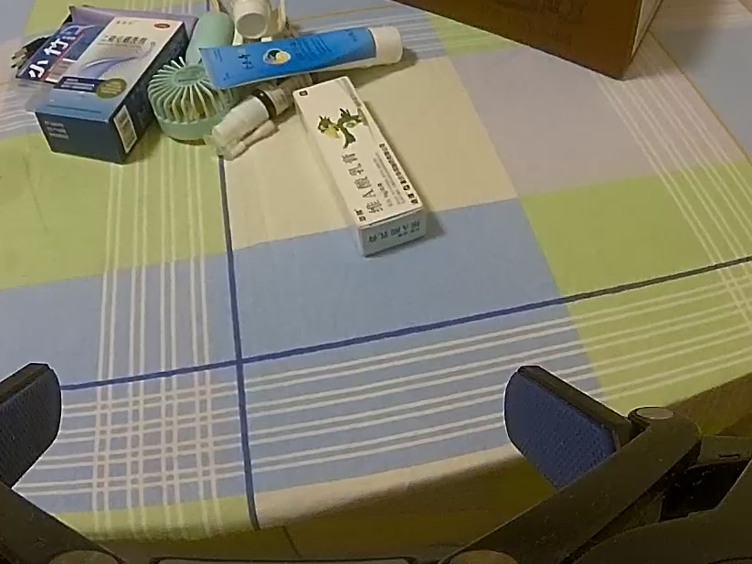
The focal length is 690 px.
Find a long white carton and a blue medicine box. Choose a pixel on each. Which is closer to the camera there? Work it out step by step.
Long white carton: pixel (363, 160), depth ≈ 39.2 cm
Blue medicine box: pixel (111, 101), depth ≈ 44.6 cm
Compare the depths: 39.2 < 44.6
Closer: long white carton
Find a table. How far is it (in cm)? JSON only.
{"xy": [121, 234], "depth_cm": 41.8}
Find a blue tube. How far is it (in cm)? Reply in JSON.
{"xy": [299, 56], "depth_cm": 46.0}
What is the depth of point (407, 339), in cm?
34.2
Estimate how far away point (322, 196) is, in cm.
41.4
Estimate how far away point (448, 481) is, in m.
0.293
